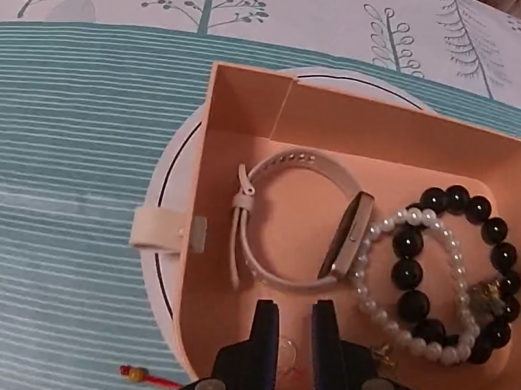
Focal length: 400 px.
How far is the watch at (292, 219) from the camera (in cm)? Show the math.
Real size ≈ 5.7 cm
Edges: (232, 217), (369, 223)
Size in pixels = √((369 - 232)² + (223 - 217)²) = 137 px
Depth = focal length · real size / size in pixels = 400 · 5.7 / 137 = 16.6 cm
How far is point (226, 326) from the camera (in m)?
0.152
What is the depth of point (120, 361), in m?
0.142
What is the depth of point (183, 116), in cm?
19.4
